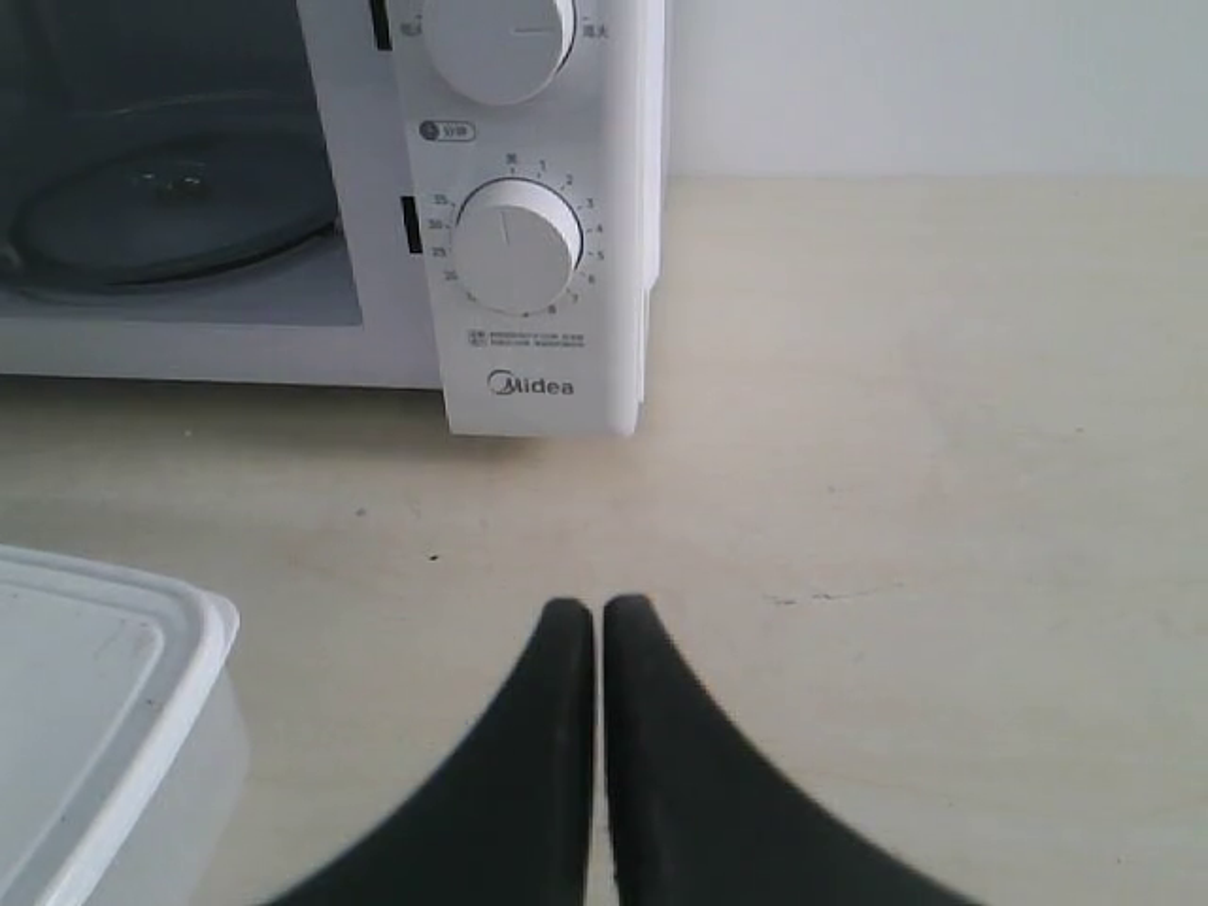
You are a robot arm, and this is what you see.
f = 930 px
1. What does the dial @ <514, 248> measure across? A rough figure will do.
0.04 m
2. How much distance separates the camera from the dial @ <514, 248>? A rough figure will do.
0.32 m
